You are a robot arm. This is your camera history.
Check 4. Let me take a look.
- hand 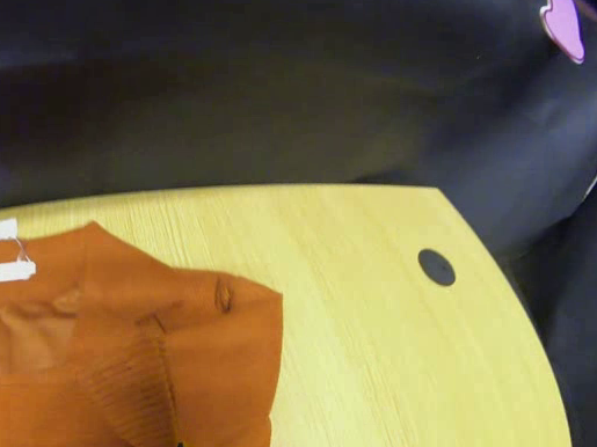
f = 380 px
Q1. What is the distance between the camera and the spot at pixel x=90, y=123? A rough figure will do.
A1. It's roughly 0.22m from the lens.

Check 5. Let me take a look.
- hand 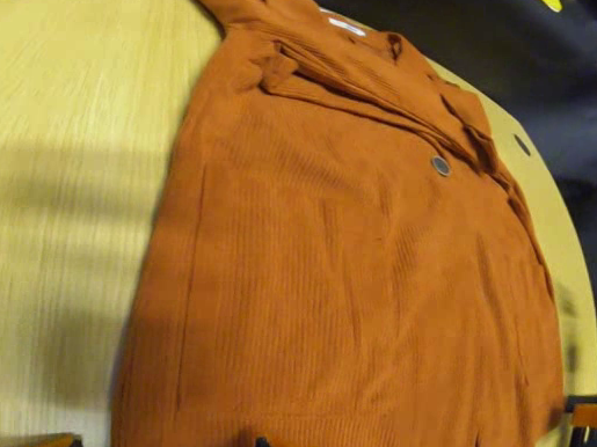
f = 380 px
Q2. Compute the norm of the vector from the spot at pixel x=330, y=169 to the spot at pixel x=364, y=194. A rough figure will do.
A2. Straight line: 0.03m.

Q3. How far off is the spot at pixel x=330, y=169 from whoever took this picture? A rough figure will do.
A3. 0.27m, roughly.

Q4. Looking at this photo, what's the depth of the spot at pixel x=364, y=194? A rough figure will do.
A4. Around 0.27m.

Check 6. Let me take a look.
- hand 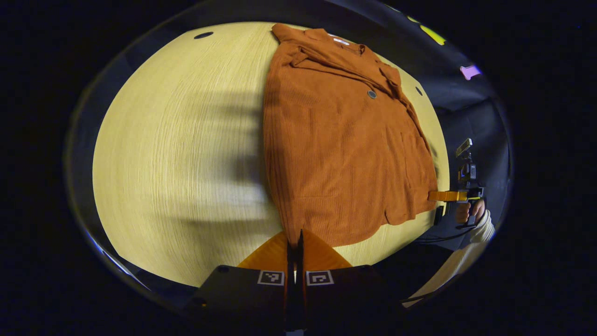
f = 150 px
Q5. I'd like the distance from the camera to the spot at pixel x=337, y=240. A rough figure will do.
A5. Roughly 0.20m.

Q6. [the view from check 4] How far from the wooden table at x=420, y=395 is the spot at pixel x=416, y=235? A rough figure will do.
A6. The distance is about 0.21m.

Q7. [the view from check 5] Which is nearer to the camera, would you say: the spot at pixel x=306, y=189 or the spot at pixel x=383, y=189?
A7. Looks like the spot at pixel x=306, y=189.

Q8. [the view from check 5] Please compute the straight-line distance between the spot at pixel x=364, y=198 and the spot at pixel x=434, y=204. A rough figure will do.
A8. Somewhere around 0.09m.

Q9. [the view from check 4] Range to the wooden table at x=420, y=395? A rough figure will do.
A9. 0.28m.

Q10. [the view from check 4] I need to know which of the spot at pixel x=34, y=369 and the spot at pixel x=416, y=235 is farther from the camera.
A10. The spot at pixel x=416, y=235 lies farther out.

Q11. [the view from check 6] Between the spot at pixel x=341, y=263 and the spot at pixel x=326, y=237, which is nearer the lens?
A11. The spot at pixel x=341, y=263, it seems.

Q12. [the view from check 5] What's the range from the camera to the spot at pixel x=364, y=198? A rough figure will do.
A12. Depth: 0.27m.

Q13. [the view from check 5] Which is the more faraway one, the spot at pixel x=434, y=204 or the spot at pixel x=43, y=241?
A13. That's the spot at pixel x=434, y=204.

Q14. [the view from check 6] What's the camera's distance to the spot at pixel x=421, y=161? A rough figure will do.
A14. About 0.30m.

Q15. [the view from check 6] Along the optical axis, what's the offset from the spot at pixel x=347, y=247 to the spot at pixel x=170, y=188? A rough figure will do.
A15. Estimated -0.08m.

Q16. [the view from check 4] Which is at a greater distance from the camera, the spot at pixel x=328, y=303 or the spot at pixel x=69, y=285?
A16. Probably the spot at pixel x=328, y=303.

